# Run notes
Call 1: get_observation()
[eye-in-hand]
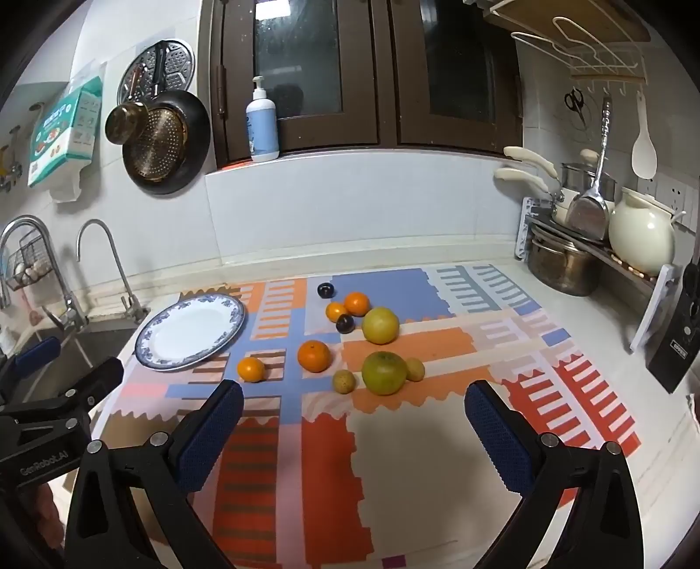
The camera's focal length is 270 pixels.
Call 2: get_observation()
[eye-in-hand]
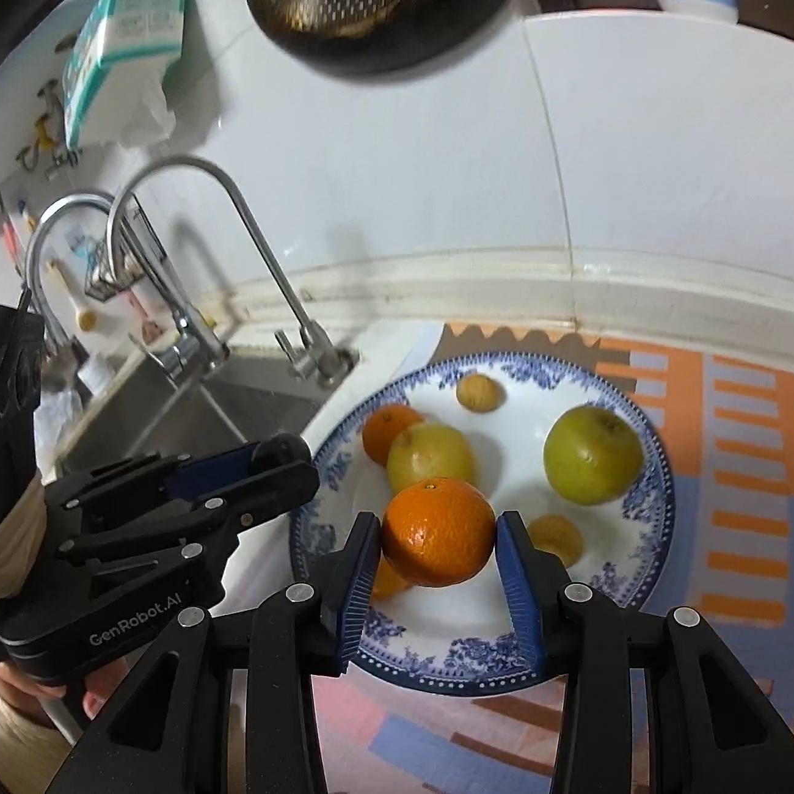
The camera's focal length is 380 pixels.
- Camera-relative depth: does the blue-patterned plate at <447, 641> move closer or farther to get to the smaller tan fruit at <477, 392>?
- farther
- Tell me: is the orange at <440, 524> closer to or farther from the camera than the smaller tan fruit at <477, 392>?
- closer
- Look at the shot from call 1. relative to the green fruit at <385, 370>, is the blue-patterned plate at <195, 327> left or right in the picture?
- left
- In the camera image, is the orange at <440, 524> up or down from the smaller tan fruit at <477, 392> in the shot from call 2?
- down
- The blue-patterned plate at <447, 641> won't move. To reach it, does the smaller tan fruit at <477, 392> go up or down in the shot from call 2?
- down
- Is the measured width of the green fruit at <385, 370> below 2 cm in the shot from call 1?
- no
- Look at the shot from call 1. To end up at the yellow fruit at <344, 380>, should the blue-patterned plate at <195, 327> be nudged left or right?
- right
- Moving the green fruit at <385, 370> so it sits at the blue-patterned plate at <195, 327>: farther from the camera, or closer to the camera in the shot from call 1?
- farther
